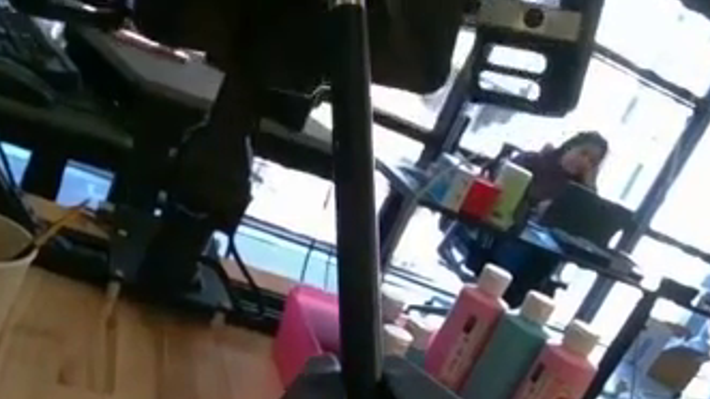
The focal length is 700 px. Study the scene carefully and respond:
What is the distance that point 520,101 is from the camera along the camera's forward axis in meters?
0.241

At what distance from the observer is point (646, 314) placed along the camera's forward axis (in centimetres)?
306.2

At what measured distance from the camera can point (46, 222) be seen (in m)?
0.665

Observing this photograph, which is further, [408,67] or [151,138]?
[151,138]

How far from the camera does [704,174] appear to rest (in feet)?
14.209

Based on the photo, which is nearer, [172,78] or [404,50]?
[404,50]

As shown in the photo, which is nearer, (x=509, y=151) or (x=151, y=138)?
(x=151, y=138)

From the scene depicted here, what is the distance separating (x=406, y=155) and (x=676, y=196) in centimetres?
174.0

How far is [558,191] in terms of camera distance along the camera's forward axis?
2.860 meters

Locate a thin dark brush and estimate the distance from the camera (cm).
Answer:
(344,112), 10.7 cm

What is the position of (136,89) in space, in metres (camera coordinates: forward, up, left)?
(0.945, 0.150, 0.299)

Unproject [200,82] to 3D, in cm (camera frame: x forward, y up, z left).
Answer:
(103.8, 17.2, 23.1)

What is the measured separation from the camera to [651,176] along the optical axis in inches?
167.56

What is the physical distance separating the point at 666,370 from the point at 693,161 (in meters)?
1.255

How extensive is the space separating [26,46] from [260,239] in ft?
8.378

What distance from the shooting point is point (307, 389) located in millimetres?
88

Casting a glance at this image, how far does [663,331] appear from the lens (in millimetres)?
4281

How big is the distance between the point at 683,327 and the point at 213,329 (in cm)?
426.0
